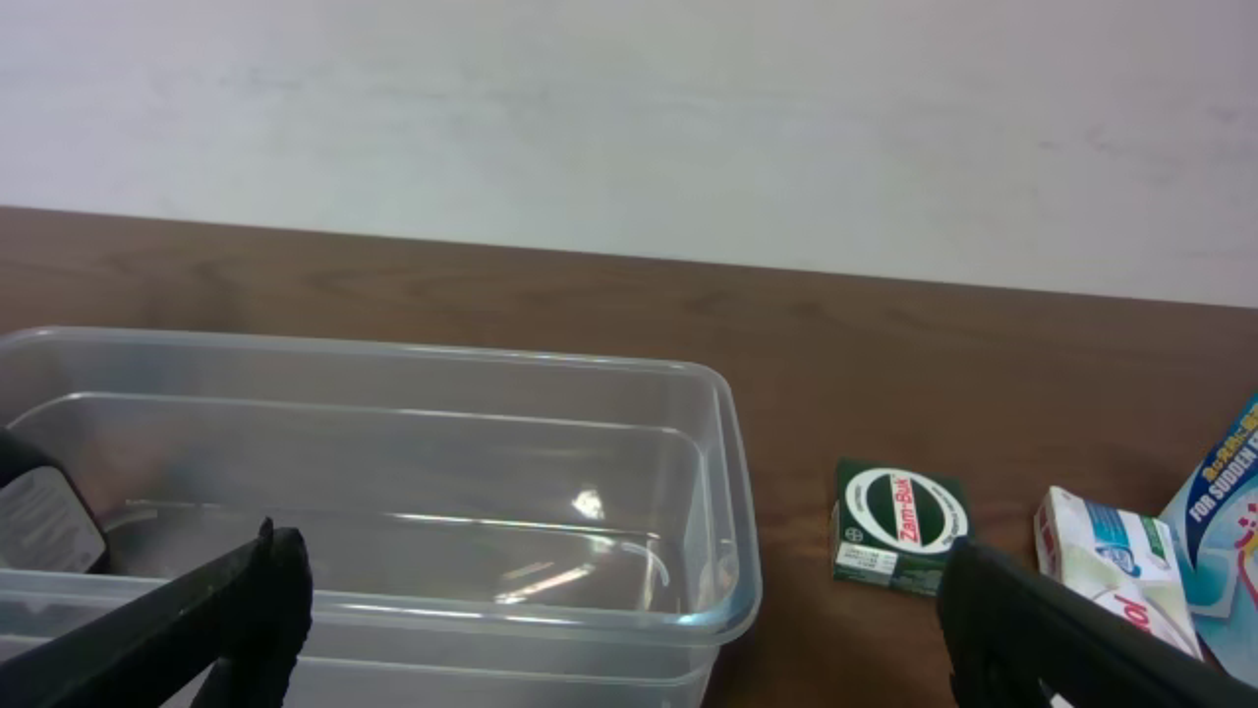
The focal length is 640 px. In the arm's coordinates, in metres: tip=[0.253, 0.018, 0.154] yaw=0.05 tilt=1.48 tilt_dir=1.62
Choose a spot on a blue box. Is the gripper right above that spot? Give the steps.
Blue box: pixel (1227, 500)
Going straight down, the gripper lands: below the picture
Error right in the picture ≈ 0.261 m
Error up in the picture ≈ 0.144 m
Picture right, in the arm's axes = (cos(yaw), sin(yaw)) = (cos(0.05), sin(0.05)) = (0.999, 0.050)
Picture up, in the arm's axes = (-sin(yaw), cos(yaw)) = (-0.050, 0.999)
Move = error right × picture right + error up × picture up = 0.261 × (0.999, 0.050) + 0.144 × (-0.050, 0.999) = (0.254, 0.157) m
New position = tip + move = (0.253, 0.018) + (0.254, 0.157) = (0.507, 0.175) m
Distance to move = √(0.254² + 0.157²) = 0.299 m
Lined up (within 0.02 m)? 0.299 ≥ 0.02, so no
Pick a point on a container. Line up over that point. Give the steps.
Container: pixel (394, 354)
Going straight down, the gripper lands: below the picture
Error right in the picture ≈ -0.099 m
Error up in the picture ≈ 0.168 m
Picture right, in the arm's axes = (cos(yaw), sin(yaw)) = (cos(0.05), sin(0.05)) = (0.999, 0.050)
Picture up, in the arm's axes = (-sin(yaw), cos(yaw)) = (-0.050, 0.999)
Move = error right × picture right + error up × picture up = -0.099 × (0.999, 0.050) + 0.168 × (-0.050, 0.999) = (-0.107, 0.163) m
New position = tip + move = (0.253, 0.018) + (-0.107, 0.163) = (0.146, 0.181) m
Distance to move = √((-0.107)² + 0.163²) = 0.195 m
Lined up already (within 0.02 m)? 0.195 ≥ 0.02, so no
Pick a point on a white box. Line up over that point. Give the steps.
White box: pixel (1111, 561)
Going straight down, the gripper lands: below the picture
Error right in the picture ≈ 0.208 m
Error up in the picture ≈ 0.128 m
Picture right, in the arm's axes = (cos(yaw), sin(yaw)) = (cos(0.05), sin(0.05)) = (0.999, 0.050)
Picture up, in the arm's axes = (-sin(yaw), cos(yaw)) = (-0.050, 0.999)
Move = error right × picture right + error up × picture up = 0.208 × (0.999, 0.050) + 0.128 × (-0.050, 0.999) = (0.201, 0.138) m
New position = tip + move = (0.253, 0.018) + (0.201, 0.138) = (0.454, 0.156) m
Distance to move = √(0.201² + 0.138²) = 0.244 m
Lined up already (within 0.02 m)? 0.244 ≥ 0.02, so no
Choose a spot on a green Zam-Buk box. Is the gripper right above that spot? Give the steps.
Green Zam-Buk box: pixel (895, 530)
Going straight down, the gripper lands: below the picture
Error right in the picture ≈ 0.123 m
Error up in the picture ≈ 0.149 m
Picture right, in the arm's axes = (cos(yaw), sin(yaw)) = (cos(0.05), sin(0.05)) = (0.999, 0.050)
Picture up, in the arm's axes = (-sin(yaw), cos(yaw)) = (-0.050, 0.999)
Move = error right × picture right + error up × picture up = 0.123 × (0.999, 0.050) + 0.149 × (-0.050, 0.999) = (0.115, 0.155) m
New position = tip + move = (0.253, 0.018) + (0.115, 0.155) = (0.368, 0.173) m
Distance to move = √(0.115² + 0.155²) = 0.193 m
Lined up (within 0.02 m)? 0.193 ≥ 0.02, so no
